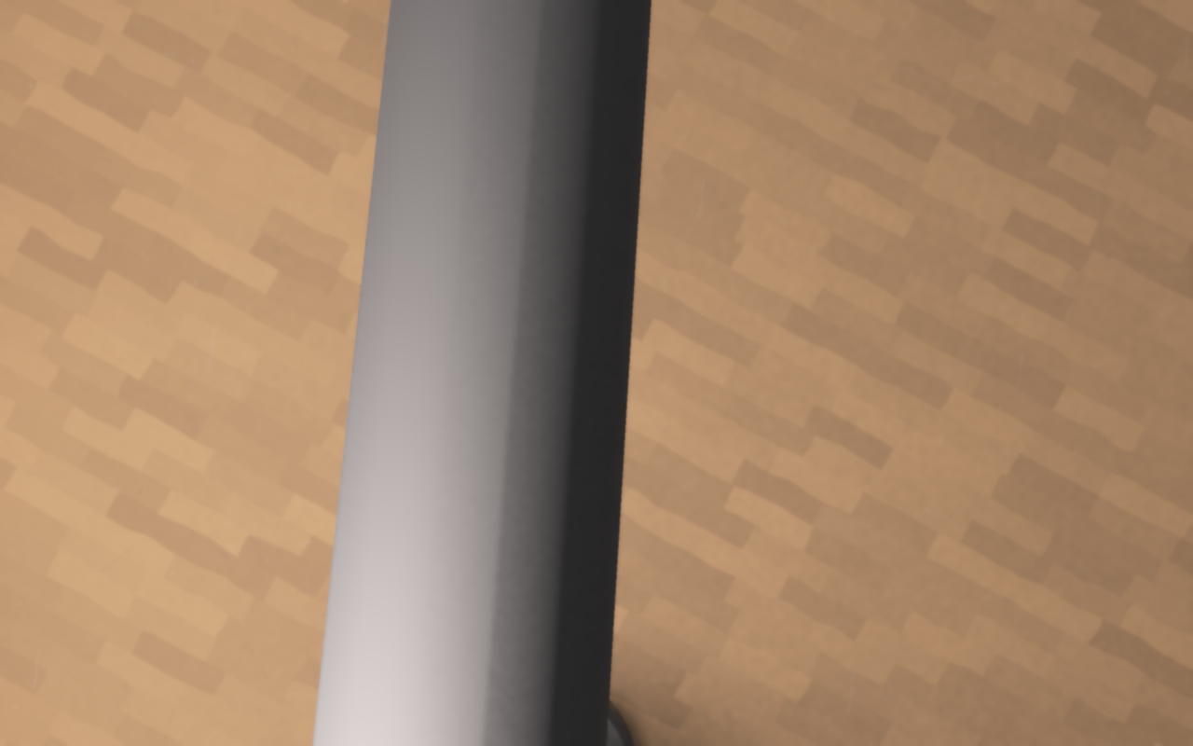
I need to know if the point at (333, 115) is closer than 40 cm to the camera.
[A] Yes
[B] No
[B]
What's the range from the camera to the point at (403, 346)?
[A] 34.6 cm
[B] 68.8 cm
[A]
Could you check if the point at (888, 337) is closer to the camera than 37 cm?
[A] No
[B] Yes
[A]
So how far away from us is the point at (621, 722) in this picture?
[A] 380.6 cm
[B] 181.6 cm
[C] 86.7 cm
[D] 797.6 cm
[C]
I want to know how far the point at (170, 593) is from the camera.
[A] 172.6 cm
[B] 90.1 cm
[B]
Can you estimate how far the point at (319, 533) is from the point at (888, 337)?
[A] 30.3 cm
[B] 14.4 cm
[A]
camera to the point at (1079, 296) distance pls
[A] 90.8 cm
[B] 237.7 cm
[C] 146.9 cm
[D] 56.1 cm
[A]
Tell me the distance from the viewpoint to the point at (319, 533).
[A] 253.5 cm
[B] 151.2 cm
[C] 90.2 cm
[D] 425.1 cm
[C]
